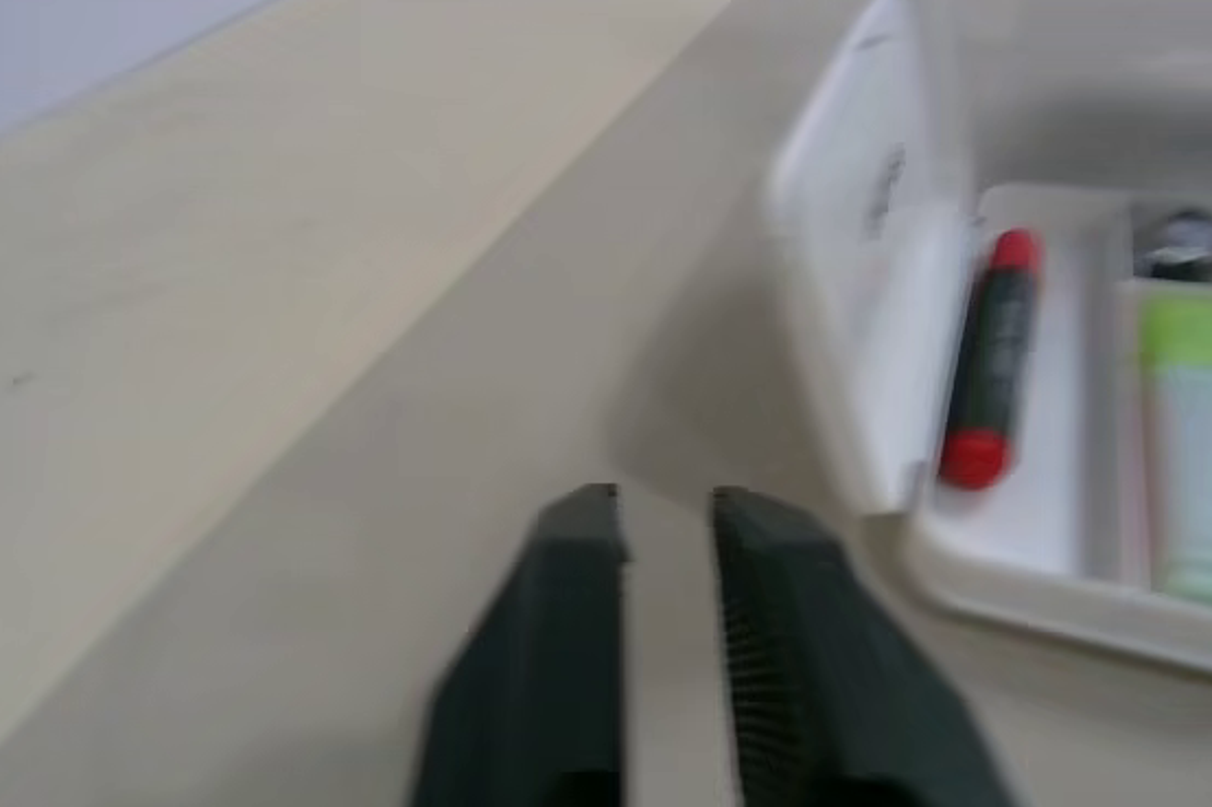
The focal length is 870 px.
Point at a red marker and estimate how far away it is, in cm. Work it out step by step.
Position in the image: (974, 458)
Opposite edges: (961, 354), (1025, 364)
Apparent size = √((1025 - 961)² + (364 - 354)²) = 65 px
True size ≈ 1.7 cm
Depth = focal length · true size / apparent size = 870 · 1.7 / 65 = 22.8 cm
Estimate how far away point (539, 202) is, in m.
0.373
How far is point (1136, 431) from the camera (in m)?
0.223
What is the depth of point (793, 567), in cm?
7.4
